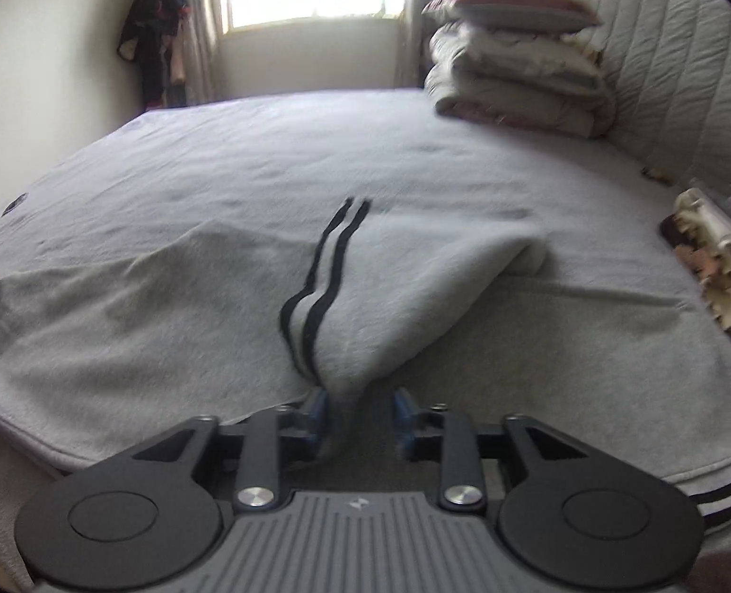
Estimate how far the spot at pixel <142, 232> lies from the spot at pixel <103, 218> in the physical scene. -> It's about 5.6 inches.
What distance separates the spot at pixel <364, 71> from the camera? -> 85.5 inches from the camera.
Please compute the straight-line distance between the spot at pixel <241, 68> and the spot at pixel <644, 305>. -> I'd say 110.5 inches.
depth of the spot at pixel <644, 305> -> About 9.5 inches.
